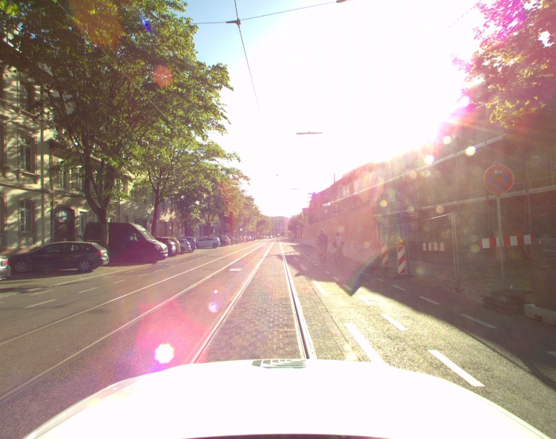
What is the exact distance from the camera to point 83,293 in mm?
9050

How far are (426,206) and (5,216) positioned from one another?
25727 mm

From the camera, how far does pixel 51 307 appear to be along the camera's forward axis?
23.5 ft

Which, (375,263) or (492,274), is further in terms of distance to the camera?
(375,263)

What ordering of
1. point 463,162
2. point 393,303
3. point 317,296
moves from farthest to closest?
point 463,162
point 317,296
point 393,303

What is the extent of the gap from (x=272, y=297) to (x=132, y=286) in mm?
4783

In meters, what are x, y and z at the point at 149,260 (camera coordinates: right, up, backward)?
(-8.23, -2.64, -21.07)

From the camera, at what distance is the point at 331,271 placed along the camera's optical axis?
45.7 ft

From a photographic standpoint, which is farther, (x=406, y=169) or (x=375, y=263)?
(x=406, y=169)

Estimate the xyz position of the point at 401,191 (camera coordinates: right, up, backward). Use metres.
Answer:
(10.89, 2.42, -29.46)

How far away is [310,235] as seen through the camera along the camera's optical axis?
48320mm

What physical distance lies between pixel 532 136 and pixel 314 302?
811 centimetres

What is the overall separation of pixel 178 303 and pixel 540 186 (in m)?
17.1

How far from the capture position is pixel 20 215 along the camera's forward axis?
63.1 feet

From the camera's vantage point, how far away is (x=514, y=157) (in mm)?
17128

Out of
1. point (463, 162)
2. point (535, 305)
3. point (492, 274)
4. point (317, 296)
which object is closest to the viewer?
point (535, 305)

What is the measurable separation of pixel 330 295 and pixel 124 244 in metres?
16.7

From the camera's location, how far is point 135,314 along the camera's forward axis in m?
6.42

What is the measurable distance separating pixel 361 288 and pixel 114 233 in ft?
57.3

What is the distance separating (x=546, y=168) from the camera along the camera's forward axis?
1536 centimetres

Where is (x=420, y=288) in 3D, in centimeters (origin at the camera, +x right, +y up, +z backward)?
(411, -197, -948)

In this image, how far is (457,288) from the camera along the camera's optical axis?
8797 mm

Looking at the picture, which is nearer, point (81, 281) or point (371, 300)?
point (371, 300)
